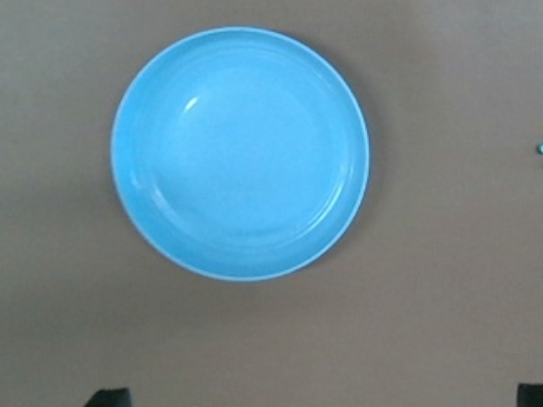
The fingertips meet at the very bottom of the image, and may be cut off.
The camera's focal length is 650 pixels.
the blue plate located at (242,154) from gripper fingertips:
372mm.
